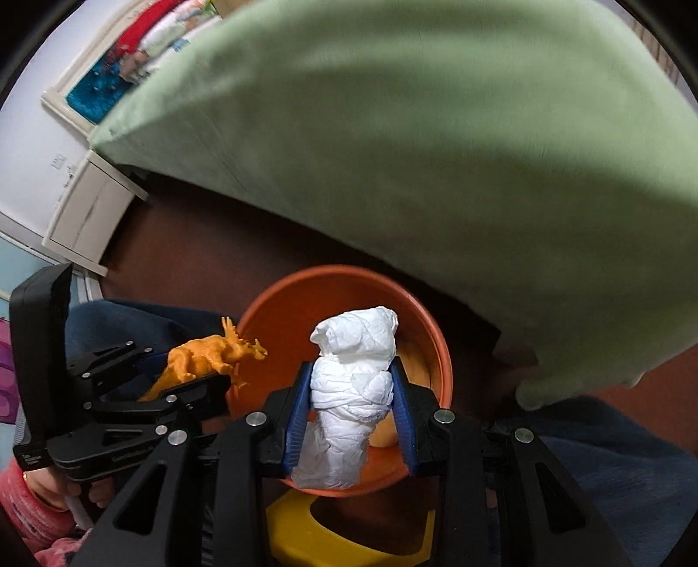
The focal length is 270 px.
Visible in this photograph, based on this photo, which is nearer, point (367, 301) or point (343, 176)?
point (343, 176)

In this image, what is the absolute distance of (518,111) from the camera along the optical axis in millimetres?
65

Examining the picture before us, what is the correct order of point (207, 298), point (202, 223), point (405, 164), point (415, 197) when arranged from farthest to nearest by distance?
point (202, 223) → point (207, 298) → point (415, 197) → point (405, 164)

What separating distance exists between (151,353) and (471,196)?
0.238 metres

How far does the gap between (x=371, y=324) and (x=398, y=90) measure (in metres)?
0.107

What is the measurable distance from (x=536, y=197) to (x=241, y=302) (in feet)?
2.284

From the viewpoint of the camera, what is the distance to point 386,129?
0.380 feet

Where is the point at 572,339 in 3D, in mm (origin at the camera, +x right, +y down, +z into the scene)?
(170, 28, 153)

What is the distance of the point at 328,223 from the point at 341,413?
220mm

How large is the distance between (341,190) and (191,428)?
19.7 centimetres

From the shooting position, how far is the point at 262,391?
31.5cm

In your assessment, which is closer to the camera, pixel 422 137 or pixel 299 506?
pixel 422 137

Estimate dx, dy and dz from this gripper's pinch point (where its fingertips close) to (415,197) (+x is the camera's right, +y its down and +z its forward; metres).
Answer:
(0.038, -0.100, 0.021)

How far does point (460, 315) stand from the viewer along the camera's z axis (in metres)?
0.486

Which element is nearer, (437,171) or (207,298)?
(437,171)

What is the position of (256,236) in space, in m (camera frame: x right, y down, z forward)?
(-0.273, -0.193, 0.724)

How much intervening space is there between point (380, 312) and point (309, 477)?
0.254 feet

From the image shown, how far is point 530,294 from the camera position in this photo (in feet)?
0.507

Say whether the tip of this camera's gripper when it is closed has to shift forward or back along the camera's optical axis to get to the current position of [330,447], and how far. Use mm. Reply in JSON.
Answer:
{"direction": "back", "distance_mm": 28}

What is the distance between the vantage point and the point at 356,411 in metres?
0.099

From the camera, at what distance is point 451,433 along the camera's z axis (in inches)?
2.63

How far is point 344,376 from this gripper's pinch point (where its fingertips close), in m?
0.027

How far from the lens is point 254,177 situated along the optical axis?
271 mm

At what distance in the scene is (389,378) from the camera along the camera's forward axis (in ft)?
0.341

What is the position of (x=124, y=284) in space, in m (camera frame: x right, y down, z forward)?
(-1.085, -0.089, 0.947)

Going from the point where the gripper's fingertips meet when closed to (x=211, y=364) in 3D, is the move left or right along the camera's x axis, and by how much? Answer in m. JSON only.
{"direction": "left", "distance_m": 0.094}

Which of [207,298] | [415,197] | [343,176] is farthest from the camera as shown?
[207,298]
